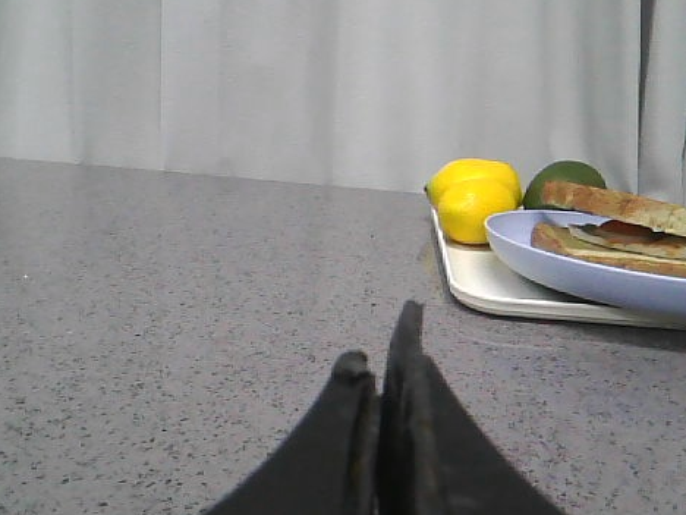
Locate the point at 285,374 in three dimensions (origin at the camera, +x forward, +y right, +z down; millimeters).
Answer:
(369, -29, 59)

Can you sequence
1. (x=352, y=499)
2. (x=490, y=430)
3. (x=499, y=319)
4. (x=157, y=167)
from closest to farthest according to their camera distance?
(x=352, y=499) < (x=490, y=430) < (x=499, y=319) < (x=157, y=167)

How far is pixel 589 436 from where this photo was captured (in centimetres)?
32.7

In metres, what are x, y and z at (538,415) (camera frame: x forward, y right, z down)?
(0.342, 0.094, 0.076)

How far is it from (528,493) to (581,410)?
0.962 feet

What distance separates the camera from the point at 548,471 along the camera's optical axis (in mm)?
298

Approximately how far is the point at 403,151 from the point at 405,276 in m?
0.29

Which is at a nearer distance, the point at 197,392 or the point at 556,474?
the point at 556,474

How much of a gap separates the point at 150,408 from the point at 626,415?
22.5 centimetres

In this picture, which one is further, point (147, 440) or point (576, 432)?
point (576, 432)

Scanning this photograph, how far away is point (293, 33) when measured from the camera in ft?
2.42

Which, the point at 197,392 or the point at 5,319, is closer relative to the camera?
the point at 197,392

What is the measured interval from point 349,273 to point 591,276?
0.17 metres

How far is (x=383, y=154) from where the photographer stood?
78.0 cm

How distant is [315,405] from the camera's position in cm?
10.3

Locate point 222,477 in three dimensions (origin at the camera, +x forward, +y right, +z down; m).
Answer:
(0.286, -0.047, 0.085)

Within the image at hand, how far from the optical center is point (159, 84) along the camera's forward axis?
2.488 feet

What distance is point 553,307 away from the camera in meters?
0.45

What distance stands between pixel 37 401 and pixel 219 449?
0.09 m

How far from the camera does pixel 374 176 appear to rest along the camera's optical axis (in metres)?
0.79

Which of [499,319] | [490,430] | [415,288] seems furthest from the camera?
[415,288]

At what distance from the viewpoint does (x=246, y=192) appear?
2.407 ft
